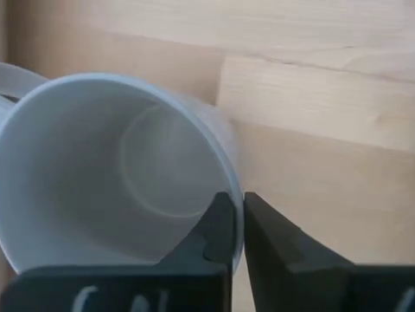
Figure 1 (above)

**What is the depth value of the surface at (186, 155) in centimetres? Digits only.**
16.8

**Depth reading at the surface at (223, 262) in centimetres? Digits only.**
5.7

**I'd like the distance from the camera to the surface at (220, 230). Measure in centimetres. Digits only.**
7.0

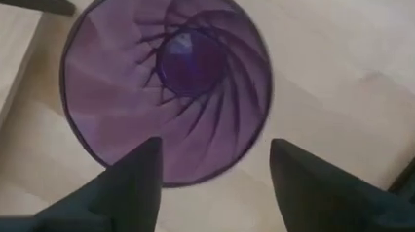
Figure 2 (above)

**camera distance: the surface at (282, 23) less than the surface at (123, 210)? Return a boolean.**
false

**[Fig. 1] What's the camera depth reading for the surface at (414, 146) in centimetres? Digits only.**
19.2

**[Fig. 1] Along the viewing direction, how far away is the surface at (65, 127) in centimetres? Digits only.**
12.8

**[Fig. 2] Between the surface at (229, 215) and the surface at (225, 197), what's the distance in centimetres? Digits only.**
1.9

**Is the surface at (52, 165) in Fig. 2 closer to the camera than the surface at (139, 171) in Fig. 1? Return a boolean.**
false

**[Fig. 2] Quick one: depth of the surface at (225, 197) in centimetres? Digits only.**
30.8

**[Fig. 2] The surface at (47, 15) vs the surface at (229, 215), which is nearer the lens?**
surface at (47, 15)

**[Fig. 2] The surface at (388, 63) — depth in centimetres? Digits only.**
27.1

